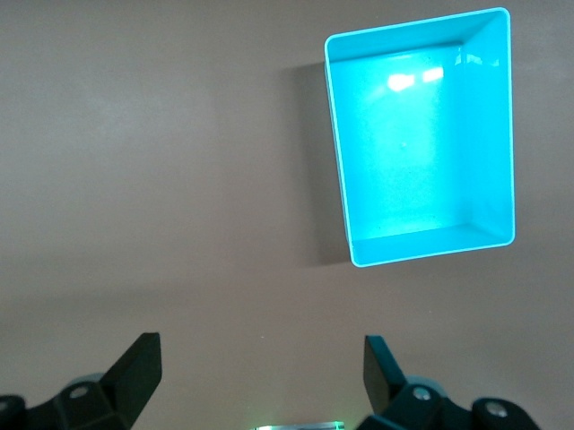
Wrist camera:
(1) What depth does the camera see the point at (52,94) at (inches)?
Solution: Depth: 21.8in.
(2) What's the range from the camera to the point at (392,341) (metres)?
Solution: It's 0.644m away.
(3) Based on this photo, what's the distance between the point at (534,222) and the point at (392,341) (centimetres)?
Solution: 32.8cm
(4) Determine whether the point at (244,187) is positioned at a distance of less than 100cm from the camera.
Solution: Yes.
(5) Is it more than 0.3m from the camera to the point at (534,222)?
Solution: Yes.
